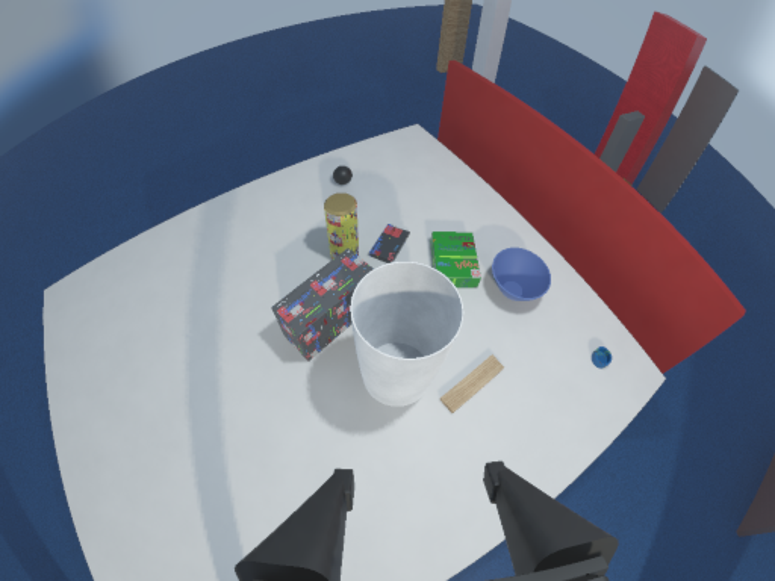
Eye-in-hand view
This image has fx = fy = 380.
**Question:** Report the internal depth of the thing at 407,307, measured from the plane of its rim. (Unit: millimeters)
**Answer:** 203 millimeters

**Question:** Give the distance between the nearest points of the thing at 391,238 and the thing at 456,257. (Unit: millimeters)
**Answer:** 42 millimeters

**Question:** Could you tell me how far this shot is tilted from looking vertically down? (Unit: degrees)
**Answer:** 33 deg

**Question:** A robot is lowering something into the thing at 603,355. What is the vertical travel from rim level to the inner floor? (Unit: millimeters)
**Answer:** 12 millimeters

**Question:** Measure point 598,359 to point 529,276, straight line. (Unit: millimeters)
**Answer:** 199 millimeters

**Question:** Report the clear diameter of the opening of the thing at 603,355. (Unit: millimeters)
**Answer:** 29 millimeters

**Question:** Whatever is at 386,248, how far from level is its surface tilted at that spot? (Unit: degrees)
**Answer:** 1 deg

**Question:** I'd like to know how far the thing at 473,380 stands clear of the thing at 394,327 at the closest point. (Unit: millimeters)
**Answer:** 23 millimeters

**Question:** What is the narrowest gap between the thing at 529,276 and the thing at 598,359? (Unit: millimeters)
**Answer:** 140 millimeters

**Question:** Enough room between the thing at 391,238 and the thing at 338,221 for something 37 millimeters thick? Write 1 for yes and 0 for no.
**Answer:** 0

